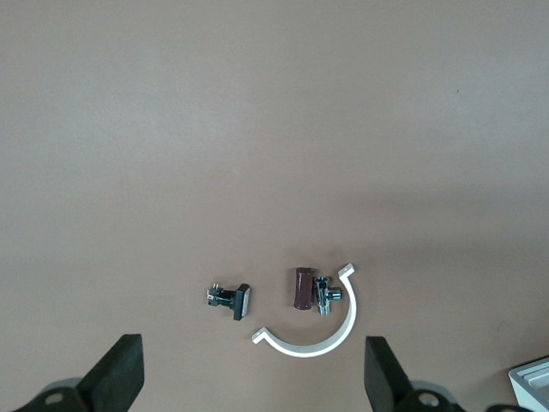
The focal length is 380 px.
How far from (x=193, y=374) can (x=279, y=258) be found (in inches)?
9.81

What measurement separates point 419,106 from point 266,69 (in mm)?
233

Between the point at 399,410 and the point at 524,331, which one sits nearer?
the point at 399,410

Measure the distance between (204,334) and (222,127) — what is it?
335mm

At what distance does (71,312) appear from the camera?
2.021 ft

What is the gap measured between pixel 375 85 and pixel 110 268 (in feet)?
1.639

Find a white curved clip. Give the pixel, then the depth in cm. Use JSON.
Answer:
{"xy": [329, 342], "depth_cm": 59.9}

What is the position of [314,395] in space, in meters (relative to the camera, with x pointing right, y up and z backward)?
(0.068, -0.321, -0.627)

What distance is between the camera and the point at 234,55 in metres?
0.555

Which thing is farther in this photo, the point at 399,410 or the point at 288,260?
the point at 288,260

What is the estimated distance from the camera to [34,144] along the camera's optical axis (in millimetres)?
578

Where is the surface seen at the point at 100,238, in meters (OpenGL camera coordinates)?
(-0.276, -0.051, -0.598)

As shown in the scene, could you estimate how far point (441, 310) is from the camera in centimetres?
60.3

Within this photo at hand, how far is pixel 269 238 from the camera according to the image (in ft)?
1.944

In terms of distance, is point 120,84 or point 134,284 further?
point 134,284

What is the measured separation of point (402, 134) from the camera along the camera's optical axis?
0.566 metres

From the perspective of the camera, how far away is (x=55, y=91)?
1.859ft

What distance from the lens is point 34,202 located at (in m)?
0.591
